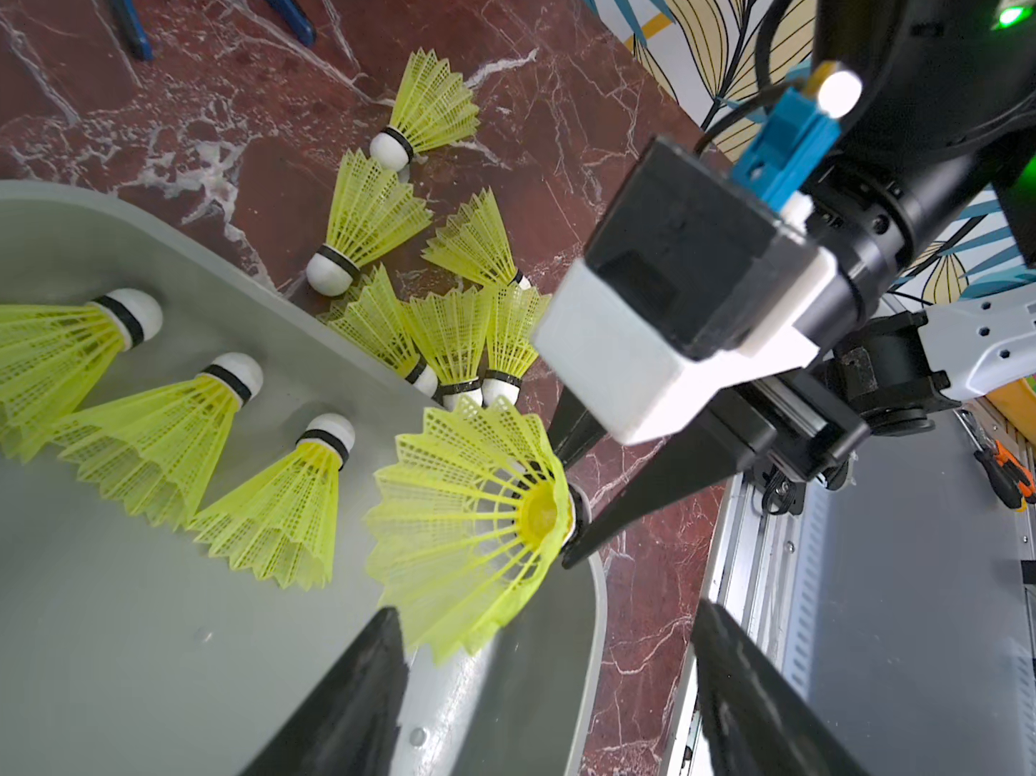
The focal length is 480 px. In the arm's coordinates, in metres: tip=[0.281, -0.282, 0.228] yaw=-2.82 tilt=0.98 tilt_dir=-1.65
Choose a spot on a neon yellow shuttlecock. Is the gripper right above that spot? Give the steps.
Neon yellow shuttlecock: pixel (14, 362)
Where the gripper would land: (470, 611)
Gap right in the picture ≈ -0.147 m
Gap up in the picture ≈ 0.081 m
Picture right, in the arm's axes = (cos(yaw), sin(yaw)) = (cos(-2.82), sin(-2.82)) = (-0.949, -0.316)
Picture up, in the arm's axes = (-sin(yaw), cos(yaw)) = (0.316, -0.949)
Move = gap right × picture right + gap up × picture up = -0.147 × (-0.949, -0.316) + 0.081 × (0.316, -0.949) = (0.165, -0.030) m
New position = tip + move = (0.281, -0.282) + (0.165, -0.030) = (0.446, -0.312) m
Length of the move = √(0.165² + (-0.030)²) = 0.168 m
Lined up (within 0.02 m)? 0.168 ≥ 0.02, so no
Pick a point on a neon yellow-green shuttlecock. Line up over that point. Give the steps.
Neon yellow-green shuttlecock: pixel (286, 490)
Where the gripper would land: (470, 611)
Gap right in the picture ≈ -0.045 m
Gap up in the picture ≈ 0.043 m
Picture right, in the arm's axes = (cos(yaw), sin(yaw)) = (cos(-2.82), sin(-2.82)) = (-0.949, -0.316)
Picture up, in the arm's axes = (-sin(yaw), cos(yaw)) = (0.316, -0.949)
Move = gap right × picture right + gap up × picture up = -0.045 × (-0.949, -0.316) + 0.043 × (0.316, -0.949) = (0.056, -0.027) m
New position = tip + move = (0.281, -0.282) + (0.056, -0.027) = (0.337, -0.309) m
Length of the move = √(0.056² + (-0.027)²) = 0.062 m
Lined up already (within 0.02 m)? 0.062 ≥ 0.02, so no
